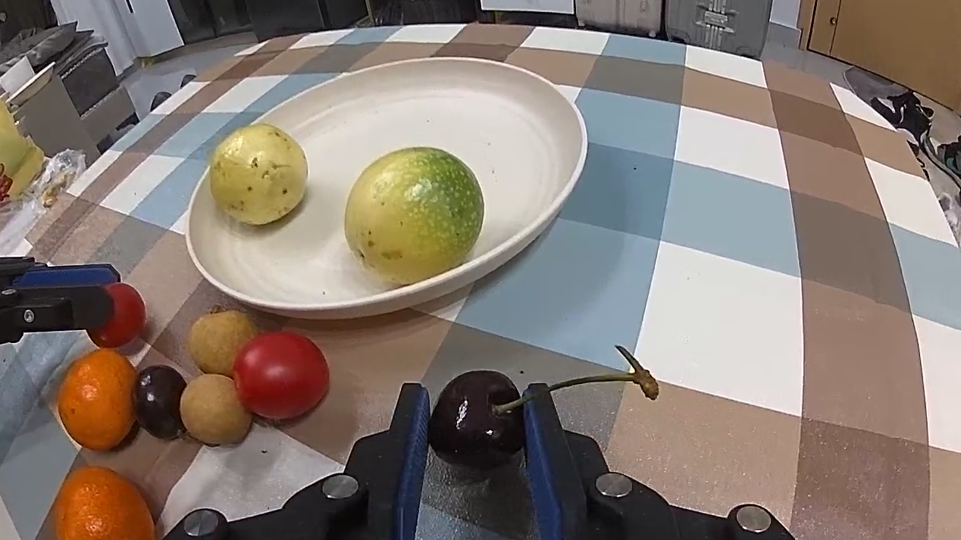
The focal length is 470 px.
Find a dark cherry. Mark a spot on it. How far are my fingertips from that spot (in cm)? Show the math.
Where the fingertips would meet: at (477, 414), depth ~ 12.9 cm
Dark cherry: at (470, 433), depth ~ 12.5 cm
Forward = object depth - fingertip depth = 12.5 - 12.9 = -0.4 cm
Right of the fingertips ~ -0.2 cm
Down from the fingertips ~ 0.5 cm
Distance = sqrt(forward**2 + right**2 + down**2) = sqrt((-0.4)**2 + (-0.2)**2 + 0.5**2) = 0.7 cm
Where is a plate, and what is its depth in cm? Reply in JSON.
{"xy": [495, 116], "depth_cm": 29.3}
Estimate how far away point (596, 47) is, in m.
0.379
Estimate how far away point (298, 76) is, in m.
0.416
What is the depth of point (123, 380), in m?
0.162
